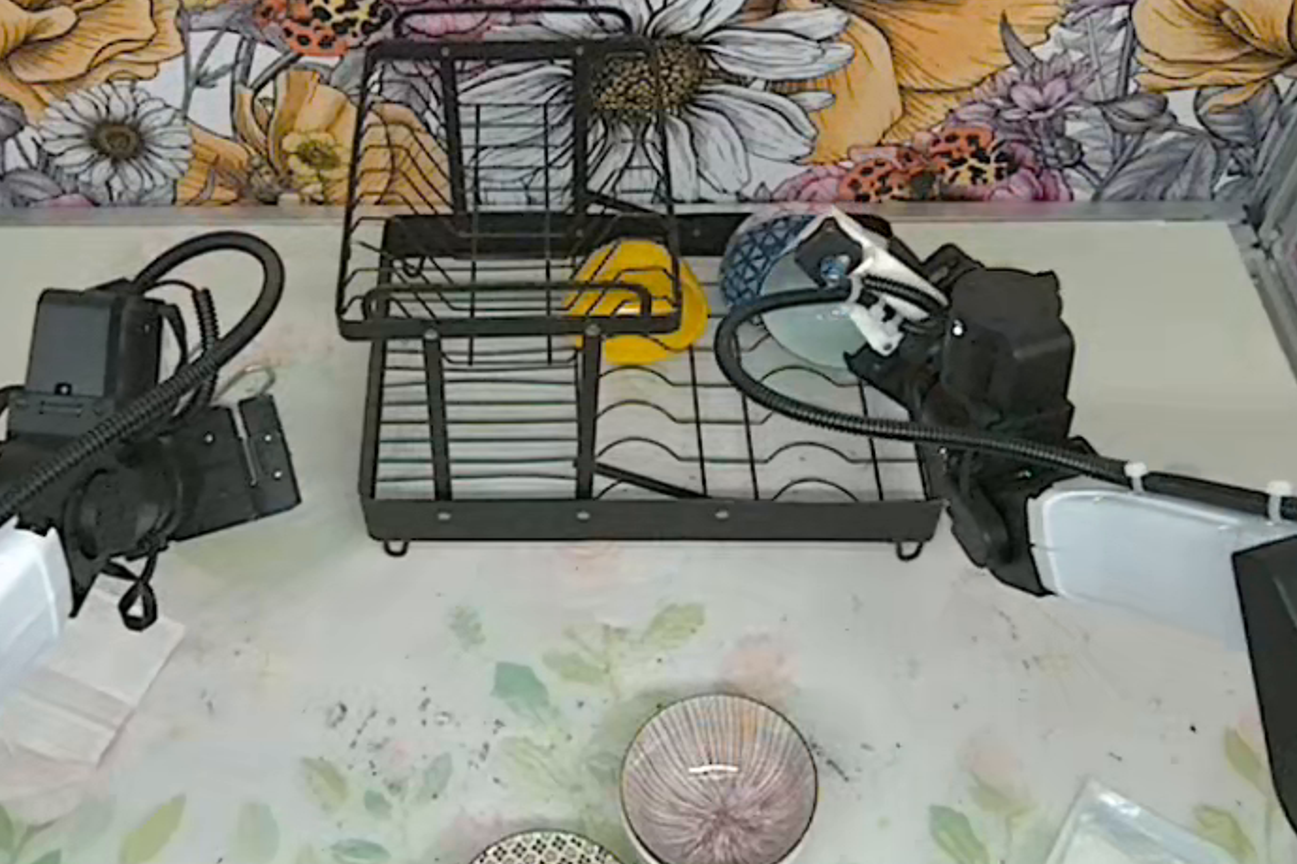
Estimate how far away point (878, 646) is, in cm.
98.2
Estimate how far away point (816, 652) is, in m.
0.985
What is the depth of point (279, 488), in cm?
79.4
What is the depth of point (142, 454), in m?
0.710
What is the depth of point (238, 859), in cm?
89.2
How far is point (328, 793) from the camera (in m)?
0.913
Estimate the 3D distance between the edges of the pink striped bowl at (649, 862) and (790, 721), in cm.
11.6
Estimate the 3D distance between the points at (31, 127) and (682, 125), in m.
0.554
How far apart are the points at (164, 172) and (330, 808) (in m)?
0.595
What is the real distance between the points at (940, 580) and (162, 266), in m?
0.586
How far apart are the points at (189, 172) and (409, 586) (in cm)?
45.9
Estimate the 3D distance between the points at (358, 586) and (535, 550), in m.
0.128
